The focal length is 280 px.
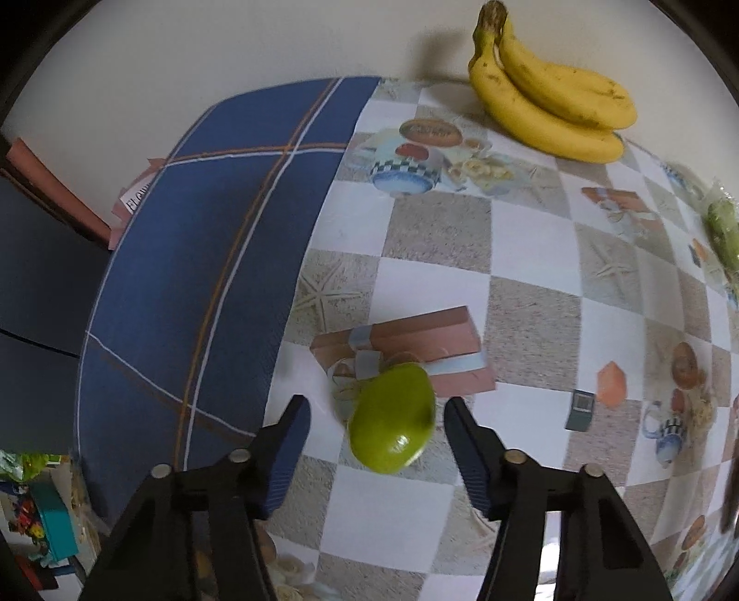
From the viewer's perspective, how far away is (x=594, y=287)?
0.494 ft

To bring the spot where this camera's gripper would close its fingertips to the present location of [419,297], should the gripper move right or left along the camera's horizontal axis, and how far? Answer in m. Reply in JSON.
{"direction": "right", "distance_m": 0.026}

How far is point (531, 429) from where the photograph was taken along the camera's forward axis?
0.137m

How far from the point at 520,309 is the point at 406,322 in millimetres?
70

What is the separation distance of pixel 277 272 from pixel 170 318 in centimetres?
10.0

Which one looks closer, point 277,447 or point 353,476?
point 277,447

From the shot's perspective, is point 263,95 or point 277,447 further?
point 263,95

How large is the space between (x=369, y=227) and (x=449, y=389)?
112mm

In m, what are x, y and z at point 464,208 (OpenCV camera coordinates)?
(0.061, -0.079, 0.175)

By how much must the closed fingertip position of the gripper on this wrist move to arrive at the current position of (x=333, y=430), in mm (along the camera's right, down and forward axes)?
(-23, 24, 18)

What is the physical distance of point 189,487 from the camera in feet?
0.198

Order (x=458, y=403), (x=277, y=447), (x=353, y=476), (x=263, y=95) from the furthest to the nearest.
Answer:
(x=263, y=95) > (x=353, y=476) > (x=458, y=403) > (x=277, y=447)

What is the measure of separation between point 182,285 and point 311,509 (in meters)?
0.187

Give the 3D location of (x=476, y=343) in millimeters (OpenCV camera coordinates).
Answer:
(57, 10, 152)

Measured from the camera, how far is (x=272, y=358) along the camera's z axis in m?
0.163

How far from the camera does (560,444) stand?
13.1 centimetres

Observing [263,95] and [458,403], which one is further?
[263,95]

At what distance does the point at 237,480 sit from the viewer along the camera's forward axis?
0.064 metres

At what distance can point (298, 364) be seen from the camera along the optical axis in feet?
0.527

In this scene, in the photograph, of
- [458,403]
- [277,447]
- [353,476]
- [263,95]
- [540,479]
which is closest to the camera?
[540,479]

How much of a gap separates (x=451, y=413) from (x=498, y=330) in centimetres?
7.1

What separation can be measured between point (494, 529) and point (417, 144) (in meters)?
0.278

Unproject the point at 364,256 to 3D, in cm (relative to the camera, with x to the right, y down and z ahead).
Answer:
(-0.6, -4.2, 17.3)

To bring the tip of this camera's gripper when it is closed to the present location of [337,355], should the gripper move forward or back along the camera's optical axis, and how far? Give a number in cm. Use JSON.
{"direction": "forward", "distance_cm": 2.9}

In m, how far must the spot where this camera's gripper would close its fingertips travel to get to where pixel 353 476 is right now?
0.051

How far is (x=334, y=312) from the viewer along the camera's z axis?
0.544 ft

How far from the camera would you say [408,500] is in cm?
13.5
